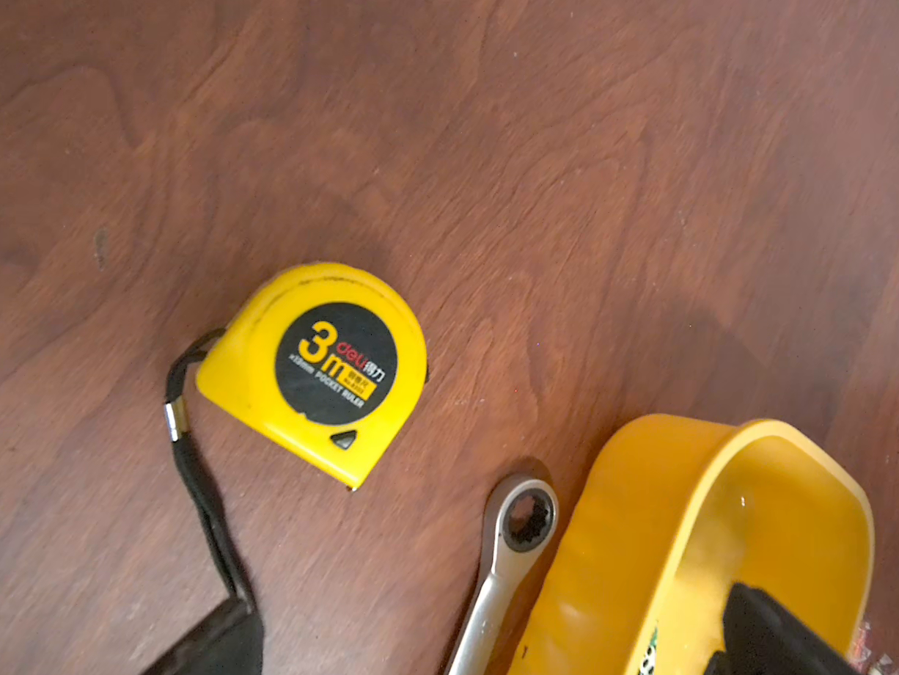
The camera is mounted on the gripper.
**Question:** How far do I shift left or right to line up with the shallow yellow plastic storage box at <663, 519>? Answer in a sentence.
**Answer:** Laterally, the shallow yellow plastic storage box at <663, 519> lies away from the gripper tips by 5.7 centimeters to the right.

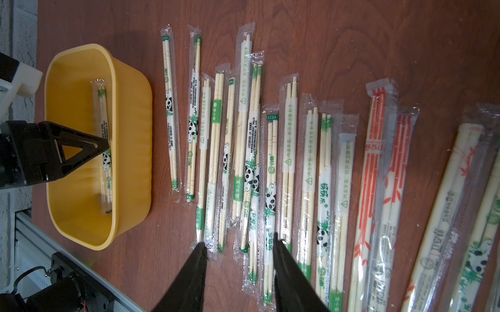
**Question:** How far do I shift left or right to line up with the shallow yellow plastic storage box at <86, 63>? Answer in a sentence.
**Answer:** Laterally, the shallow yellow plastic storage box at <86, 63> lies away from the gripper tips by 22.7 centimeters to the left.

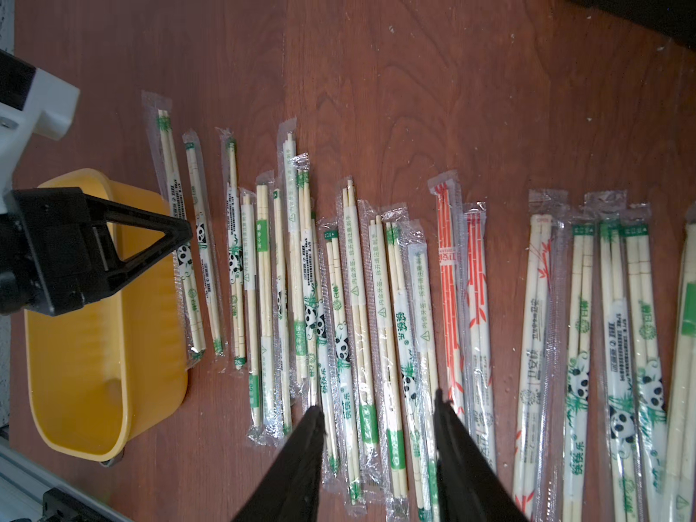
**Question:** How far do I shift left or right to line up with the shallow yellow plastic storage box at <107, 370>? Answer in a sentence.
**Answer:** Laterally, the shallow yellow plastic storage box at <107, 370> lies away from the gripper tips by 32.9 centimeters to the left.

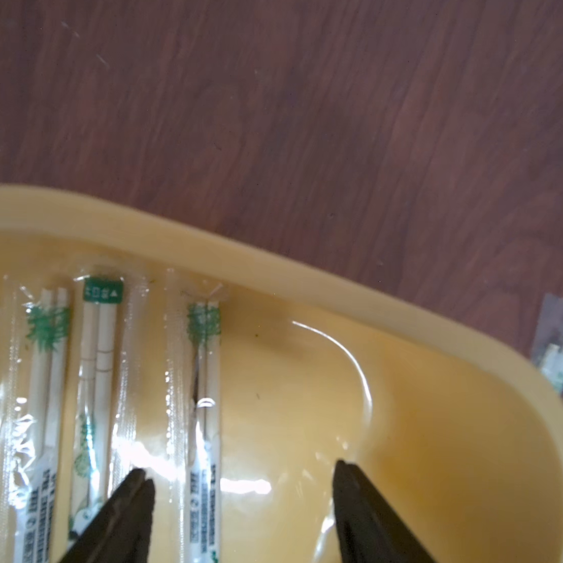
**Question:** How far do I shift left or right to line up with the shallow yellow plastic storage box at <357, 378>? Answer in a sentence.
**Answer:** Laterally, the shallow yellow plastic storage box at <357, 378> lies away from the gripper tips by 4.2 centimeters to the right.

